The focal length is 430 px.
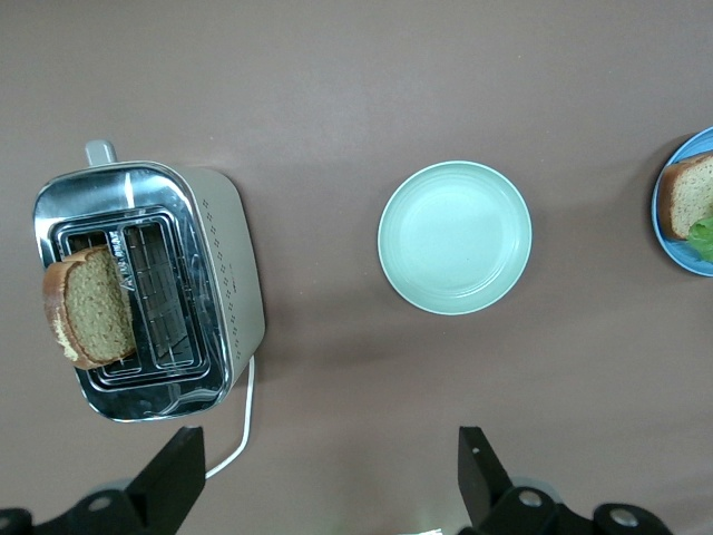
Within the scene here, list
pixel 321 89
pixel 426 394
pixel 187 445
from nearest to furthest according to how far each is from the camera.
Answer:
pixel 187 445
pixel 321 89
pixel 426 394

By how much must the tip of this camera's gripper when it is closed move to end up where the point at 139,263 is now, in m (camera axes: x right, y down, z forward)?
(-0.196, -0.070, 0.238)

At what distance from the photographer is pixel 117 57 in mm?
529

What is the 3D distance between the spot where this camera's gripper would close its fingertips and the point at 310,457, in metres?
0.521

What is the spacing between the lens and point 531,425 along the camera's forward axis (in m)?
0.629

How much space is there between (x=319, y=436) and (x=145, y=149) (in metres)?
0.459

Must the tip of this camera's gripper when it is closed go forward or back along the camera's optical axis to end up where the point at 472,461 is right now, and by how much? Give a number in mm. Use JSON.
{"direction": "back", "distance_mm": 37}

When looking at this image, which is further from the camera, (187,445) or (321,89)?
(321,89)

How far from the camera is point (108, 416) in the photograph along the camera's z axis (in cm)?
42.2

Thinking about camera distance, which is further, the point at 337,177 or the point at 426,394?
the point at 426,394

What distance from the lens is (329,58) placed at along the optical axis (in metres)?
0.532

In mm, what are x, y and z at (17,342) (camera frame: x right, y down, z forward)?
(-479, 99, 597)

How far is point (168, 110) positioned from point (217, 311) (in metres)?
0.293

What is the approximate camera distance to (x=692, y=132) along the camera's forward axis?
55.3 cm

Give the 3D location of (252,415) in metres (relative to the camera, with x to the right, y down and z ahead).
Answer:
(-0.156, 0.206, 0.622)

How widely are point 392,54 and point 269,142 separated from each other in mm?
189

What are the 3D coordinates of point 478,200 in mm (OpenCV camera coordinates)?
(154, -94, 561)

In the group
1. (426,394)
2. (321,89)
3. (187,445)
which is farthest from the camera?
(426,394)

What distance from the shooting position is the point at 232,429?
625 millimetres

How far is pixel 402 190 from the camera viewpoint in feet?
1.797

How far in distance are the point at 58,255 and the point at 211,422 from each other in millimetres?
333

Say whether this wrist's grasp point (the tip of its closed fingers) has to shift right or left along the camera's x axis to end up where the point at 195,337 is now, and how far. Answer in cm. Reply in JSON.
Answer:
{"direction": "left", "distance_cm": 14.8}

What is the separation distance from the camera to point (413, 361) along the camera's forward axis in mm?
609

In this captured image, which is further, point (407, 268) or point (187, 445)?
point (407, 268)

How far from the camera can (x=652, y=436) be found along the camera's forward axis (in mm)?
634

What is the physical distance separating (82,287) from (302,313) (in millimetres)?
277

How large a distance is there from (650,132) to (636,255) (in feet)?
0.530
